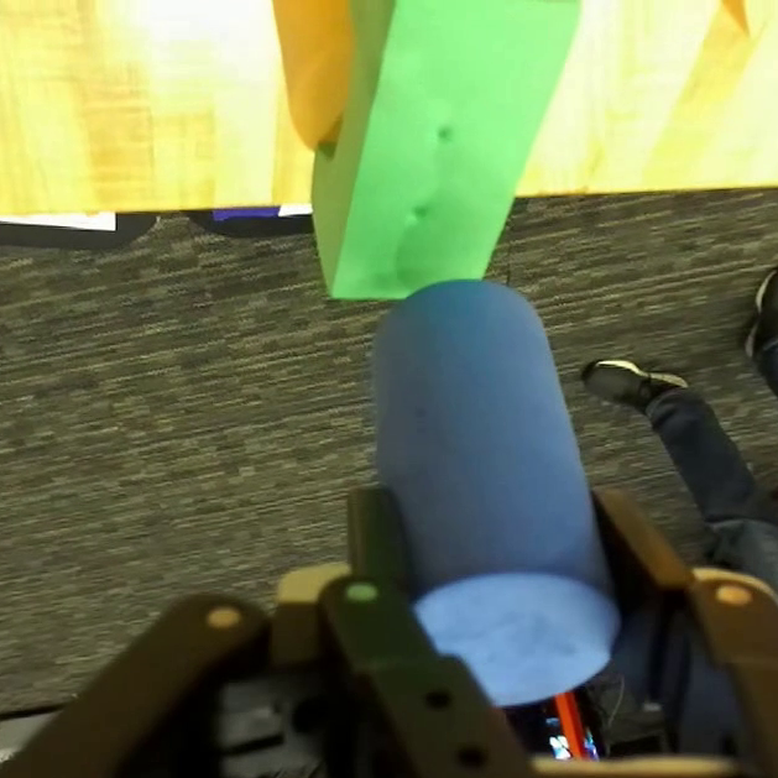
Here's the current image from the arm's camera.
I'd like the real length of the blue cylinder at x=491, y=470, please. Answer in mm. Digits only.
86
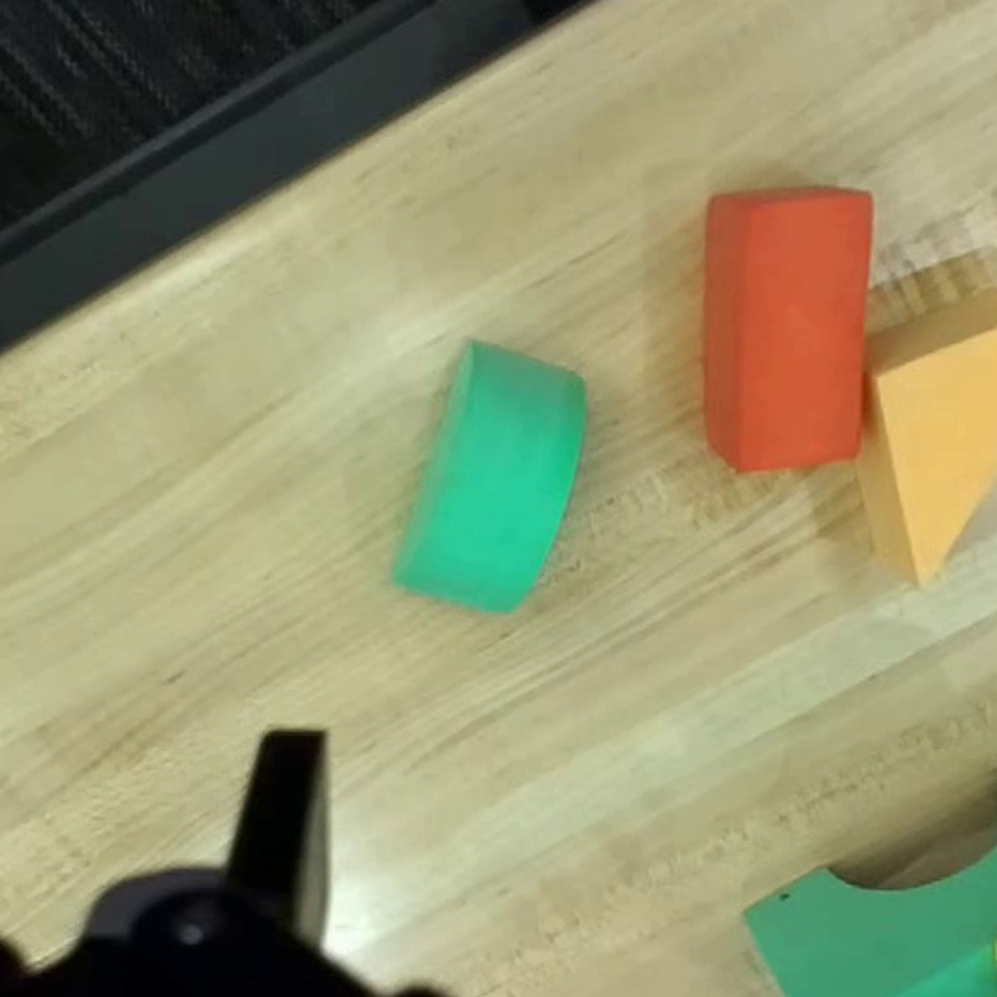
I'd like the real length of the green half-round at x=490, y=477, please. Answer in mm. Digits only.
77
